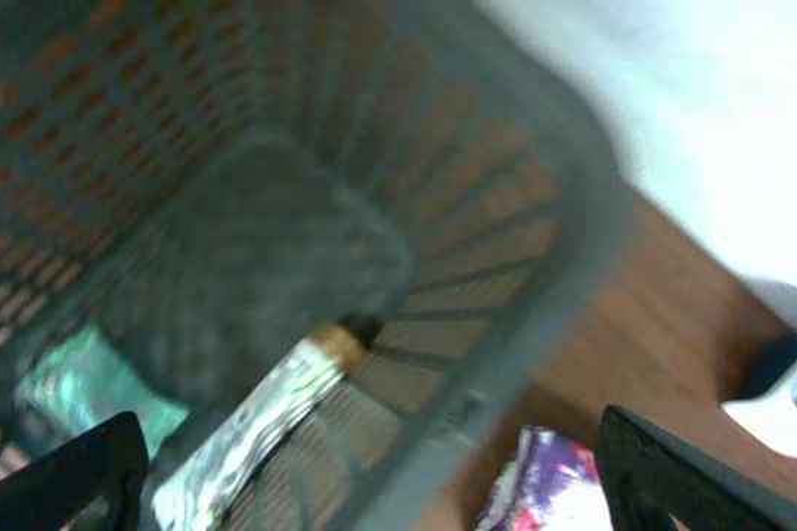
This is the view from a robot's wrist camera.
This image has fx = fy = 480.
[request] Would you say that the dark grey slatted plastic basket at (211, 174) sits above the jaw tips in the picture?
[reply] Yep.
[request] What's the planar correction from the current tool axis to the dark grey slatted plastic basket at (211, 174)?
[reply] Go 0.158 metres to the left and 0.050 metres down.
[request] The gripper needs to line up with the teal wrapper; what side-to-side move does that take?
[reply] Maybe 0.247 metres to the left.
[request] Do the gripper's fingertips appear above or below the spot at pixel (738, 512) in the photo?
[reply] The gripper's fingertips appear above the spot at pixel (738, 512) in the photo.
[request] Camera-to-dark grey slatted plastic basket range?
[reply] Roughly 0.460 metres.
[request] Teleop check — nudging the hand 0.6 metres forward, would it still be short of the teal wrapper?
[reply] Nope.
